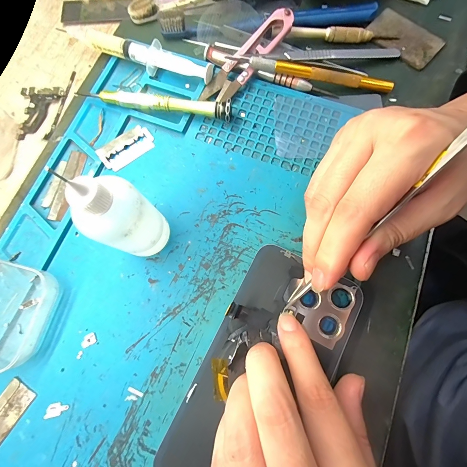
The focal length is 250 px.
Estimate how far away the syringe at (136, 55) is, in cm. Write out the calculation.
Edges: (80, 26), (207, 84)
Real size parallel to the image plane ≈ 11.5 cm
Size in pixels = √((207 - 80)² + (84 - 26)²) = 140 px
Depth = focal length · real size / size in pixels = 250 · 11.5 / 140 = 20.5 cm
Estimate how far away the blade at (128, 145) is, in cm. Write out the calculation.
Edges: (102, 163), (150, 133)
Real size parallel to the image plane ≈ 4.4 cm
Size in pixels = √((150 - 102)² + (163 - 133)²) = 57 px
Depth = focal length · real size / size in pixels = 250 · 4.4 / 57 = 19.3 cm
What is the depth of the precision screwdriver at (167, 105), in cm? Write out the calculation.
Edges: (91, 95), (231, 113)
Real size parallel to the image plane ≈ 11.2 cm
Size in pixels = √((231 - 91)² + (113 - 95)²) = 141 px
Depth = focal length · real size / size in pixels = 250 · 11.2 / 141 = 19.9 cm
